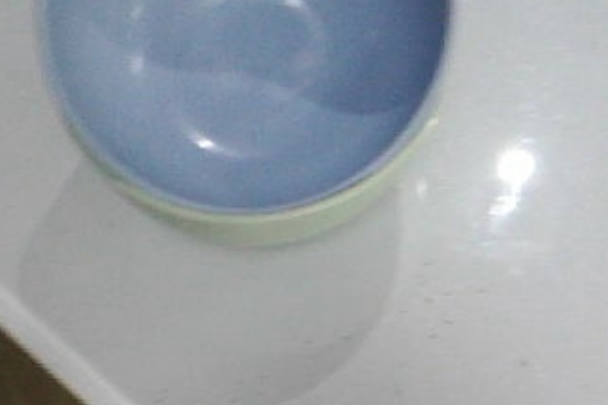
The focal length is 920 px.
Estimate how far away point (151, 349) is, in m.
0.338
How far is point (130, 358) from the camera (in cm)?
33.7
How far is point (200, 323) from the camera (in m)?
0.342
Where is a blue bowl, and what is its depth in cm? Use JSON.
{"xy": [243, 40], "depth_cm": 35.7}
